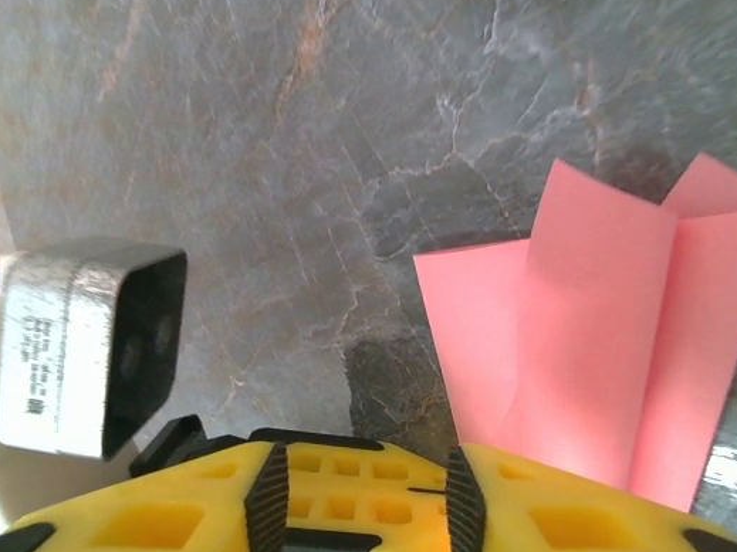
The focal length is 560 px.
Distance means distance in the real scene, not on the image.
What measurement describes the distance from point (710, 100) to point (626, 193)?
0.02 metres

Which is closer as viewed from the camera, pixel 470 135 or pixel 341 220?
pixel 470 135

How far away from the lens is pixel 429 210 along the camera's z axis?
138 millimetres

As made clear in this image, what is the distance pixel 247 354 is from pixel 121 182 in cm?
13.1

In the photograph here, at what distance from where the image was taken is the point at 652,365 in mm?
105

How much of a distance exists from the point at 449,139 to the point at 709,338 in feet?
0.22

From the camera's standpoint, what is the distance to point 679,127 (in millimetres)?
92

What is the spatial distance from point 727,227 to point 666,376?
30 millimetres

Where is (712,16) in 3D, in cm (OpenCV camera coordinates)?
(5.4, -4.1, 8.5)

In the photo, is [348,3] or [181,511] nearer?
[181,511]

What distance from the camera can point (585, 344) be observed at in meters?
0.11

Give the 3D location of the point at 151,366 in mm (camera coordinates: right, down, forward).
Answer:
(-51, 21, 132)

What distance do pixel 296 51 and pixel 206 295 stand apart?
4.91 inches

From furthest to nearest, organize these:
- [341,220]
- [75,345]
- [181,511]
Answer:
[341,220] > [75,345] > [181,511]

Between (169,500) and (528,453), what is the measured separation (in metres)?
0.09

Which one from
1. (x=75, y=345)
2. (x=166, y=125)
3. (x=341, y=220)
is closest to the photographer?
(x=75, y=345)

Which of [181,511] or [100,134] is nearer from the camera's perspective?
[181,511]

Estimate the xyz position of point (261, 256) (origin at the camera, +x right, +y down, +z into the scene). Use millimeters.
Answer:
(-39, -7, 202)

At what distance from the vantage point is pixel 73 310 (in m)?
0.11

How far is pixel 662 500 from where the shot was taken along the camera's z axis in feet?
0.36

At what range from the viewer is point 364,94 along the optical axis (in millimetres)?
144

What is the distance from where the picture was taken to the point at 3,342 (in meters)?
0.11

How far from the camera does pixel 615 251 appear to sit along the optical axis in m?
0.10
